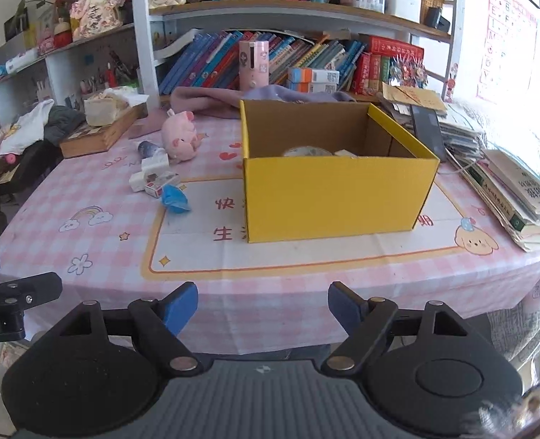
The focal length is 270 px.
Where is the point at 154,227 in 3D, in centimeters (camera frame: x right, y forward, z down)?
(-15.9, 34.4, 1.1)

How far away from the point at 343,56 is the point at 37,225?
894 mm

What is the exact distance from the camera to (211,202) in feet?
1.274

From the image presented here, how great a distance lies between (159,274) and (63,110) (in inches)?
28.53

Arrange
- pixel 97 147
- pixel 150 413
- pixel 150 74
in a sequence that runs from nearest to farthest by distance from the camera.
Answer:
pixel 150 413 → pixel 97 147 → pixel 150 74

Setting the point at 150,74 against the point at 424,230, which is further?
the point at 150,74

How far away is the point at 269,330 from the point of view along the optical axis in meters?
0.327

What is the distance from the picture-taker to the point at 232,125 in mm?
612

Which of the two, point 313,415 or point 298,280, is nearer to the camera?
point 313,415

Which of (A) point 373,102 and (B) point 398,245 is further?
(A) point 373,102

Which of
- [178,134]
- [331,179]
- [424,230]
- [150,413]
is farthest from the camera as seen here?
[178,134]

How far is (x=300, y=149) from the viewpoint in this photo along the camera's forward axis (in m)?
0.433

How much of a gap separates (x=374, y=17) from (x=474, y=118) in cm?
62.4

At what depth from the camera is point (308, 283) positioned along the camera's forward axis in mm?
285

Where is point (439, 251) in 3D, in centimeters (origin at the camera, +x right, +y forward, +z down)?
(23.8, 31.9, 4.4)

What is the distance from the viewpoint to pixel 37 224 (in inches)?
13.38

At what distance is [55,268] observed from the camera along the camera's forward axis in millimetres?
277

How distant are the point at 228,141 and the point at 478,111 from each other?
3.520 feet

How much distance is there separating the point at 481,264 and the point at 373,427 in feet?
1.302

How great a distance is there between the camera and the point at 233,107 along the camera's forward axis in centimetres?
63.6

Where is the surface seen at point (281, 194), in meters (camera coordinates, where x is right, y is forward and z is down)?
(0.012, 0.281, -0.026)

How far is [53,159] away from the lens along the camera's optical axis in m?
0.600

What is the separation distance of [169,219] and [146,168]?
13.1 cm
